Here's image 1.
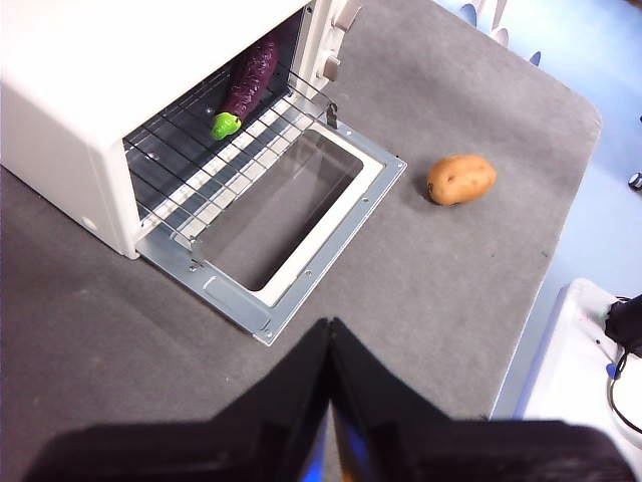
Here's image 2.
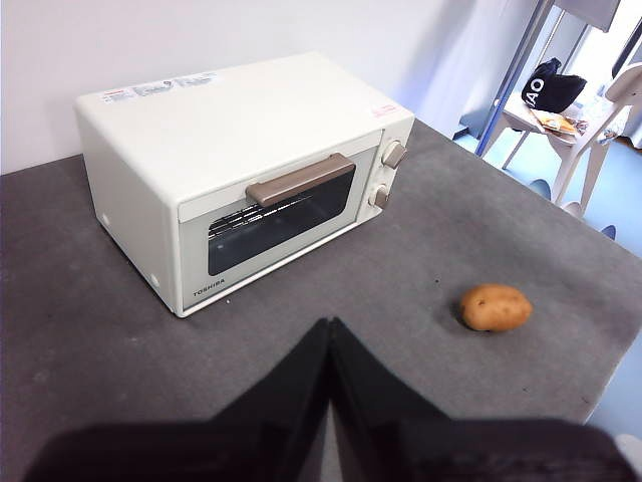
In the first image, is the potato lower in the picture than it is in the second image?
no
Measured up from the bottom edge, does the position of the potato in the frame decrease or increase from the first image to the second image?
decrease
